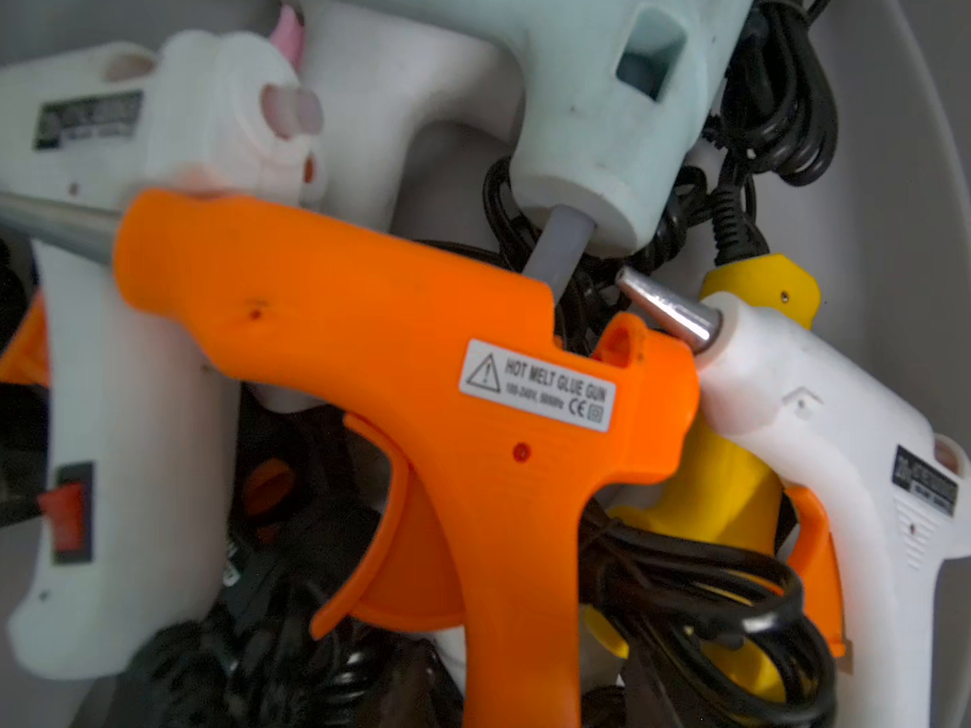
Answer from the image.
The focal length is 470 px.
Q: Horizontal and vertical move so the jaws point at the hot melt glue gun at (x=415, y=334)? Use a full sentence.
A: Along its own axes, the gripper should go toward the hot melt glue gun at (x=415, y=334) by 1.8 centimetres left and 6.2 centimetres up.
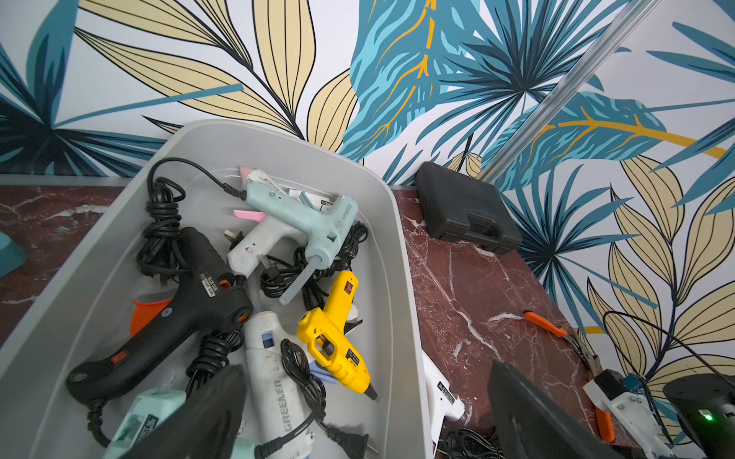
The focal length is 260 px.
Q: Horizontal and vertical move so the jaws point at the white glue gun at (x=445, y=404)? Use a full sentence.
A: Along its own axes, the gripper should go toward the white glue gun at (x=445, y=404) by 10.4 centimetres right and 26.1 centimetres down.
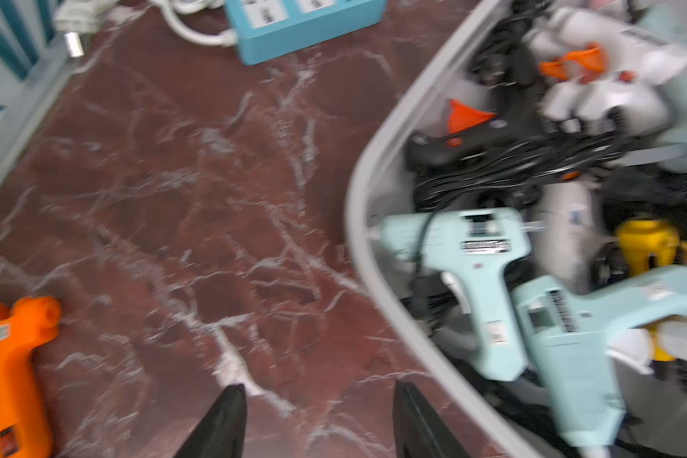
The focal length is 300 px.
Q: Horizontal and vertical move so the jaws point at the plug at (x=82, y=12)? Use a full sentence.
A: Along its own axes, the gripper should go toward the plug at (x=82, y=12) by 21.5 centimetres left and 12.4 centimetres up.
